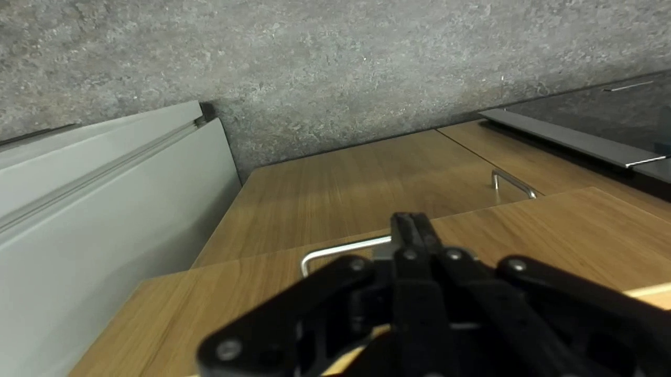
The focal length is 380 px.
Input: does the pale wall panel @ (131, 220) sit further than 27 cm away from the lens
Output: yes
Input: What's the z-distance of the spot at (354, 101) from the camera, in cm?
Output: approximately 101.4 cm
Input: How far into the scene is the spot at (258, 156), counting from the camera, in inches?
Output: approximately 41.6 in
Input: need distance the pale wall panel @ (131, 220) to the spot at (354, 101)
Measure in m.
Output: approximately 0.652 m
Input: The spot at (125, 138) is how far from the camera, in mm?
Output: approximately 552 mm
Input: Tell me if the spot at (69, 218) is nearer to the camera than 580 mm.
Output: yes
